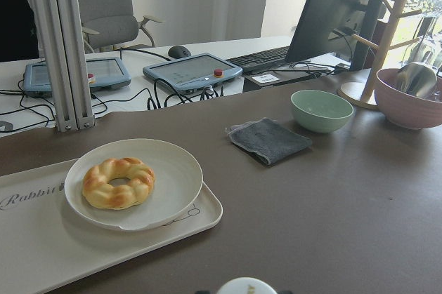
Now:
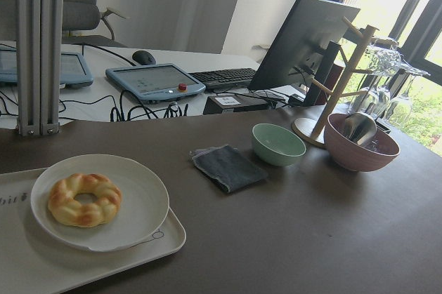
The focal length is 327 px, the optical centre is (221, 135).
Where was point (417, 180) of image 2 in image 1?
out of view
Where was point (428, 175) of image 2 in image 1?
out of view
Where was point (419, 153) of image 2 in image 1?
out of view
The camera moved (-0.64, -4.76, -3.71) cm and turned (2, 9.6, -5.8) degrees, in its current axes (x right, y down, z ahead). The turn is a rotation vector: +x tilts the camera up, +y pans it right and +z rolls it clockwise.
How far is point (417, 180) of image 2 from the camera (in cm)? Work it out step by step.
Same point in image 1: out of view, so can't triangulate
Estimated depth ≈ 95.4 cm
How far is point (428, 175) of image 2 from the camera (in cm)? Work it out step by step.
Same point in image 1: out of view, so can't triangulate
Estimated depth ≈ 100.3 cm
